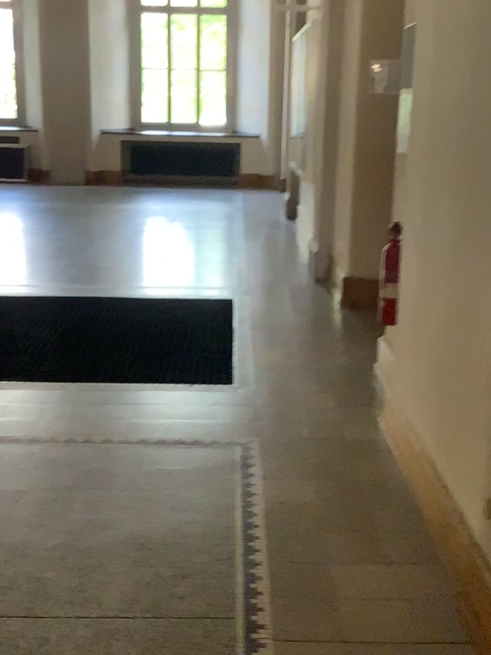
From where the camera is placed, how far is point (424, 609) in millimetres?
2537

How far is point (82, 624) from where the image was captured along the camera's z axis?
2.41 meters

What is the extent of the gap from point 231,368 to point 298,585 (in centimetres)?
212

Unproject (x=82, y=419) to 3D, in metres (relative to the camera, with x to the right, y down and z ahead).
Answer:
(-0.75, 0.42, 3.91)

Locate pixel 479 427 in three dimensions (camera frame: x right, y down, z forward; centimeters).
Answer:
(65, 28, 235)

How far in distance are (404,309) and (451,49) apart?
99 cm

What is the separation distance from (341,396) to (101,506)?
1607mm

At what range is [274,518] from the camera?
3056 millimetres

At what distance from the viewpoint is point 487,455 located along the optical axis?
7.52ft

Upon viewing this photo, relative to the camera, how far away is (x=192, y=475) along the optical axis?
11.1 feet

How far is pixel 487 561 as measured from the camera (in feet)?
7.63

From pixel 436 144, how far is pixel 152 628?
178 cm

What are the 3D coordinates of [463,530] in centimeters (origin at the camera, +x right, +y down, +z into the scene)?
(65, 60, 254)

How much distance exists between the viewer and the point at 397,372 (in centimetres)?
338

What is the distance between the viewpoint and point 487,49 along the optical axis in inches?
90.6

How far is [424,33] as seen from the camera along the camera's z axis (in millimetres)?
2851
